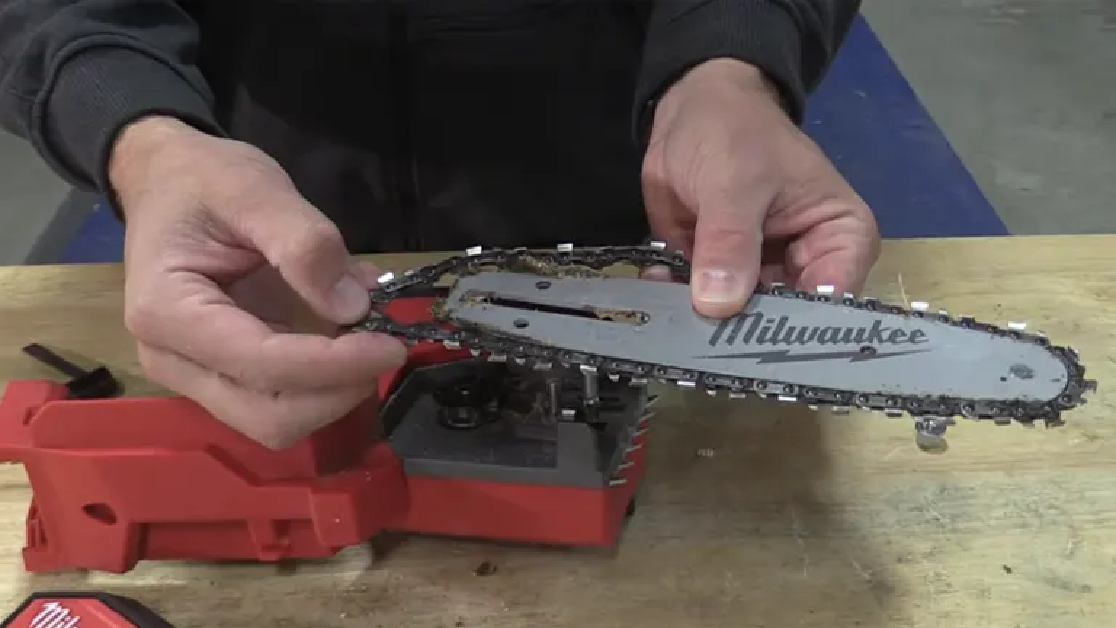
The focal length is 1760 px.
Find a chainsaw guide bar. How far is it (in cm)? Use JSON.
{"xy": [746, 342], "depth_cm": 60.6}
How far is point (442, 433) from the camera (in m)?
0.684
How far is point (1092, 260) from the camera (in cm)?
83.2
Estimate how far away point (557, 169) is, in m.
0.874
